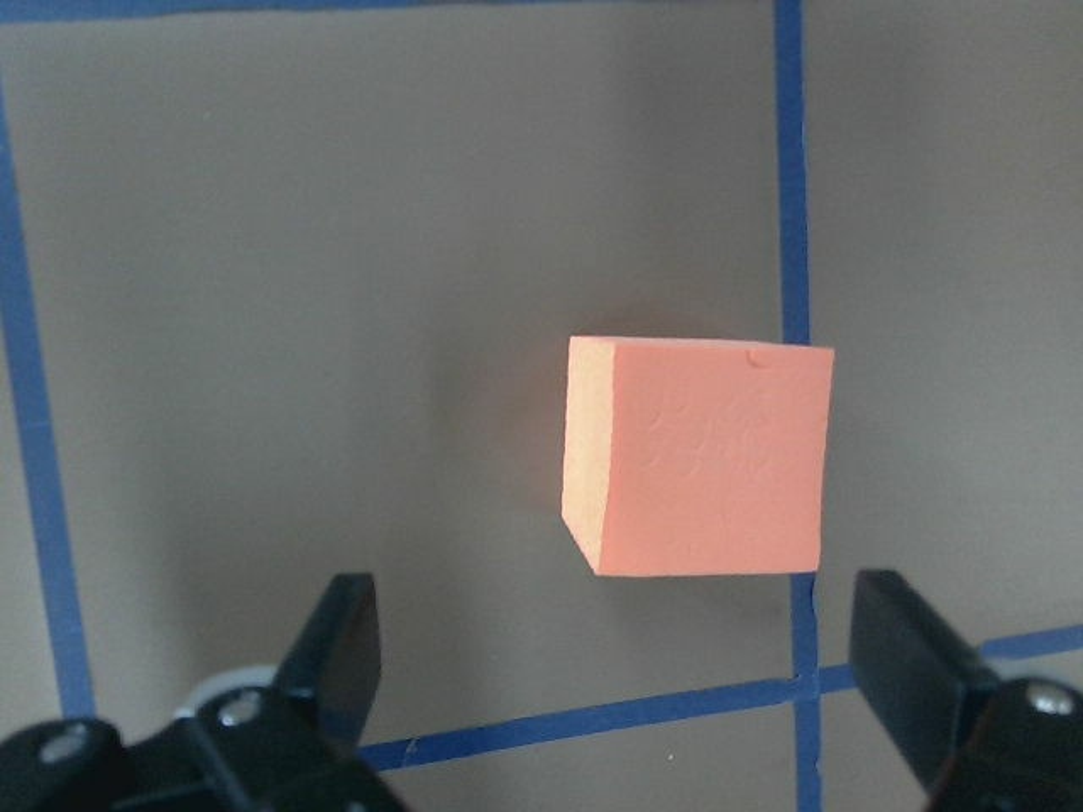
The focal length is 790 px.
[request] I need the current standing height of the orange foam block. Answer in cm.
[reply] Its top is 6.0cm up.
